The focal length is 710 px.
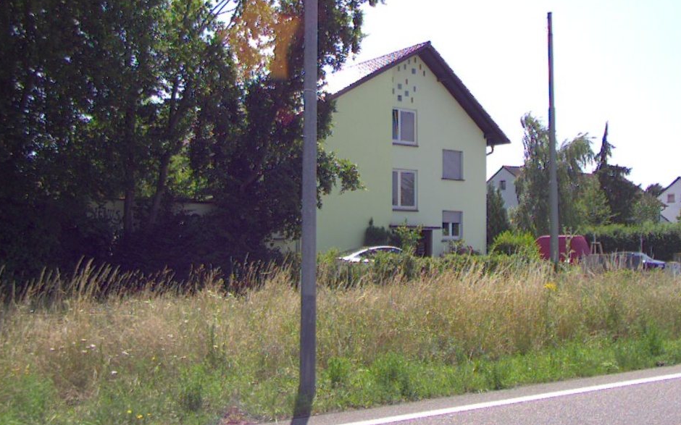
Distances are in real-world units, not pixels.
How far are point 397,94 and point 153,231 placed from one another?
1582cm

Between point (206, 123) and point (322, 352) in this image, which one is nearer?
point (322, 352)

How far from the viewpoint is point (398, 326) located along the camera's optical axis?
891 centimetres

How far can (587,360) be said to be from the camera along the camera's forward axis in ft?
27.8

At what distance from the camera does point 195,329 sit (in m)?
7.53

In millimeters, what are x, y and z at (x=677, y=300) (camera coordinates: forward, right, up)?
(12355, 5536, -1413)

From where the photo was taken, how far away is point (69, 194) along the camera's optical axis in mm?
16278

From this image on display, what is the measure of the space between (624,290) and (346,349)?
5716 mm

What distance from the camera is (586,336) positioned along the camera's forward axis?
10.5m

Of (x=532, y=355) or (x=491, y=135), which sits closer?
(x=532, y=355)

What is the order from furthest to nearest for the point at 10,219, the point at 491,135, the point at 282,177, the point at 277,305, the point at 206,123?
the point at 491,135 → the point at 206,123 → the point at 282,177 → the point at 10,219 → the point at 277,305

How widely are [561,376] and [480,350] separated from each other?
157 cm

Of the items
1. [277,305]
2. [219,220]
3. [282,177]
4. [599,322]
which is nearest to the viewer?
[277,305]

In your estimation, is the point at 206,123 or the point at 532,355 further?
the point at 206,123

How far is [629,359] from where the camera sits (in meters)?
8.86

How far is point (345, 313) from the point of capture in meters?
8.98

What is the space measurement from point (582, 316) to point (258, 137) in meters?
12.0

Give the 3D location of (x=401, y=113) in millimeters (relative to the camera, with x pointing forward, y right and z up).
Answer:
(32960, 2705, 4348)

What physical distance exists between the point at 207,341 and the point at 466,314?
11.9 feet

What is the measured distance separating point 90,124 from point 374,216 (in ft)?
45.4

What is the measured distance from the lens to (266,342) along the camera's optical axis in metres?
7.54

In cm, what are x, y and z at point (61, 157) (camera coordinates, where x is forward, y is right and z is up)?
(1620, -655, 124)

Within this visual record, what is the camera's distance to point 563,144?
58945 mm
